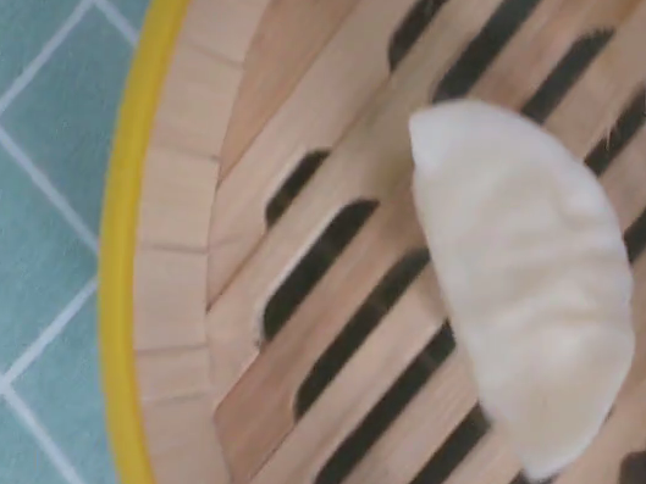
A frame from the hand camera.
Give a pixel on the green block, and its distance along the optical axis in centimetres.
green block not found
